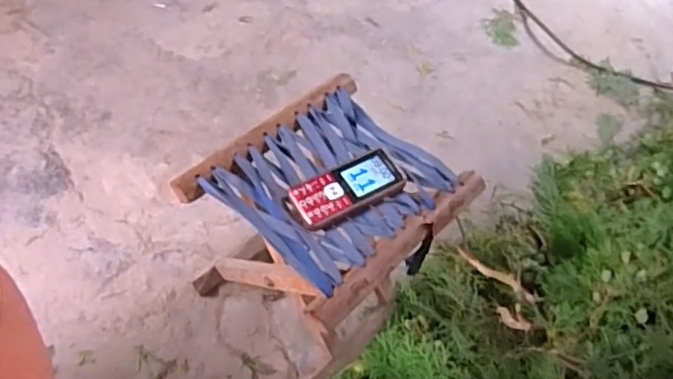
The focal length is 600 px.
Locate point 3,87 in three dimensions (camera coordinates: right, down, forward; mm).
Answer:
(-558, -170, 993)

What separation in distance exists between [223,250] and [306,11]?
1.894ft

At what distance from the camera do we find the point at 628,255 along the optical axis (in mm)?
708

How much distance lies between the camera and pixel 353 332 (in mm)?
788

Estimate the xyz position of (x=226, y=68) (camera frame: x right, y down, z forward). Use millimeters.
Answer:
(-196, -214, 1065)

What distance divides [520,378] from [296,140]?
1.254 ft

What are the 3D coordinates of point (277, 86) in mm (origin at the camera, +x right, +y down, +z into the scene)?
(-105, -184, 1067)

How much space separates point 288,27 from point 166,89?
0.278 meters

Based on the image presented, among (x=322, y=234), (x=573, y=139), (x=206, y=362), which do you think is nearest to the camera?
(x=322, y=234)

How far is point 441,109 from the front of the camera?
1.066 m

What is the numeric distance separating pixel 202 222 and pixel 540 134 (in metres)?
0.607

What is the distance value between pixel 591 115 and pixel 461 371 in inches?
24.43

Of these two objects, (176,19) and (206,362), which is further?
(176,19)

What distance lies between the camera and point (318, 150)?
2.238 ft

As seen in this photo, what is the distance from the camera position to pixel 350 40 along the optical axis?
3.798 feet

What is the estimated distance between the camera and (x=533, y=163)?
39.98 inches

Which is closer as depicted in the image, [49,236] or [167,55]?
[49,236]

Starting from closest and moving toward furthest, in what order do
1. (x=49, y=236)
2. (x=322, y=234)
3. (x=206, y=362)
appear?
(x=322, y=234) → (x=206, y=362) → (x=49, y=236)

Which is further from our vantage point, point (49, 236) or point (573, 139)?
point (573, 139)

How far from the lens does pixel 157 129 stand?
38.19 inches

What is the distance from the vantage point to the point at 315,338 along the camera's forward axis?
30.91 inches

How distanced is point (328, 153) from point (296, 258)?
5.66 inches

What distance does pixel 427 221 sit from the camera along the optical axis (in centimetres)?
62.5
